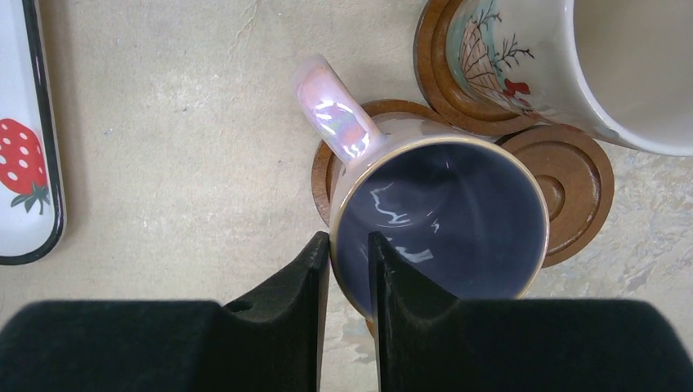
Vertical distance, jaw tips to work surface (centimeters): 11.1
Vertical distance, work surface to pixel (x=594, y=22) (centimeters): 4.3
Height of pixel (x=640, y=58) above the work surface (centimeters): 7.9
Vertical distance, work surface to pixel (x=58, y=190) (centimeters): 1.7
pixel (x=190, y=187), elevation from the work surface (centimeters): 0.0
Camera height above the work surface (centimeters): 24.8
